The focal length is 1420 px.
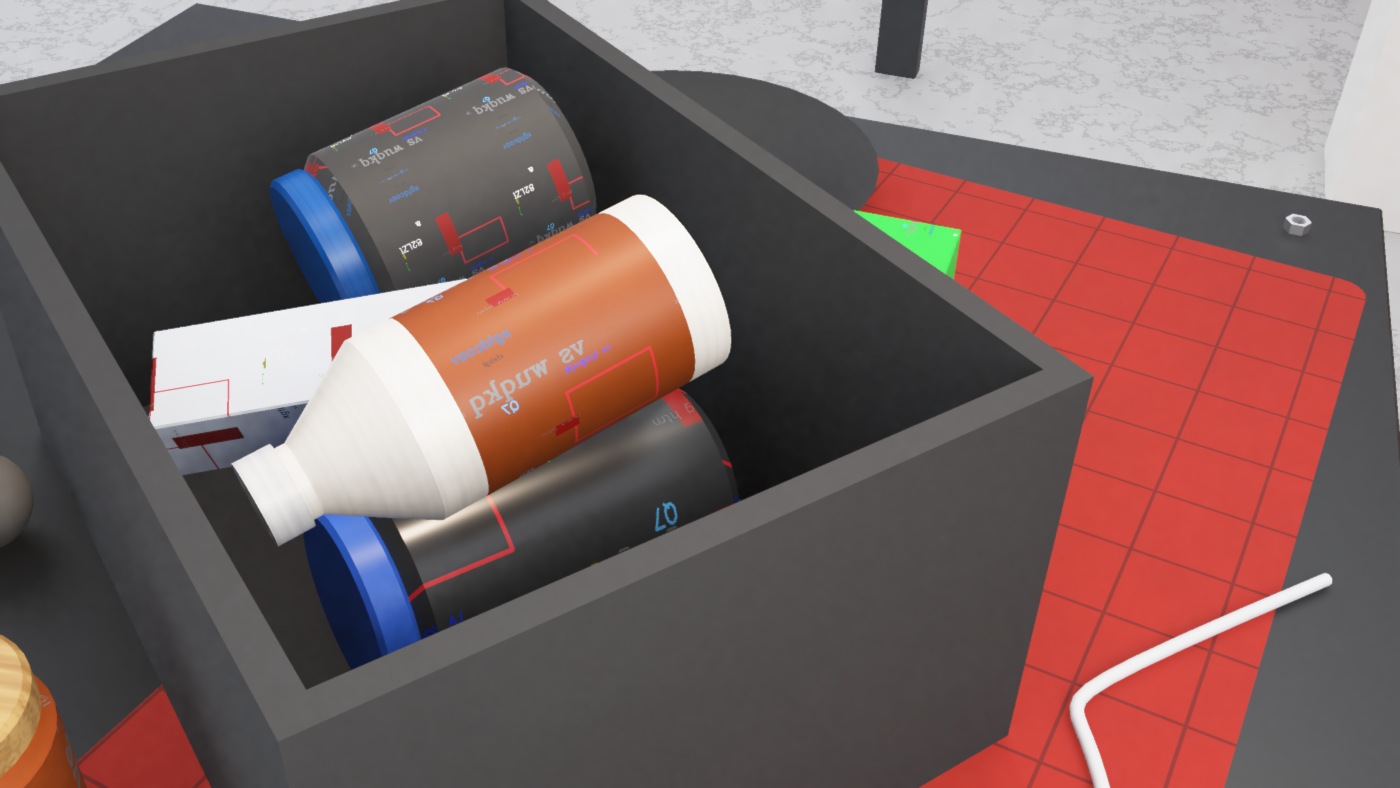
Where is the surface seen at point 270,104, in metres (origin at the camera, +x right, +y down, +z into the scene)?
(-0.192, -0.130, 0.638)

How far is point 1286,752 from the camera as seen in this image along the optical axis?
0.538 meters

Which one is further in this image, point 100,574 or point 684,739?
point 100,574

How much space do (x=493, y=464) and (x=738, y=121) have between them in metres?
0.518

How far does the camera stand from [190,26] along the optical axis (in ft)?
3.428

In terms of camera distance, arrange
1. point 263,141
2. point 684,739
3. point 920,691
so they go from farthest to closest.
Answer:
point 263,141 > point 920,691 > point 684,739

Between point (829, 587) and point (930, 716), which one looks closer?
point (829, 587)

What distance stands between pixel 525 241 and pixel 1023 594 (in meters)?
0.247

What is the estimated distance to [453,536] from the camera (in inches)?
19.77

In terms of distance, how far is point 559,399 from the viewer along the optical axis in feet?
1.500

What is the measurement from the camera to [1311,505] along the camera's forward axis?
2.137 feet

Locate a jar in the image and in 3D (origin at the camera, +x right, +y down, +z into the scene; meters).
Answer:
(436, 191), at (-0.104, -0.080, 0.563)

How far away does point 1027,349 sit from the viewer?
448 millimetres

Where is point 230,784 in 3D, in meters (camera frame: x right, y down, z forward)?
(-0.147, 0.123, 0.447)

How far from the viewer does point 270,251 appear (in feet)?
2.221

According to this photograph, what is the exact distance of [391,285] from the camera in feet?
1.846

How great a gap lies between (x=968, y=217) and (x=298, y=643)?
0.475m

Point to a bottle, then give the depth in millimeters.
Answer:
(497, 375), 447 millimeters

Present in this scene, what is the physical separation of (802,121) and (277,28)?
37.7cm
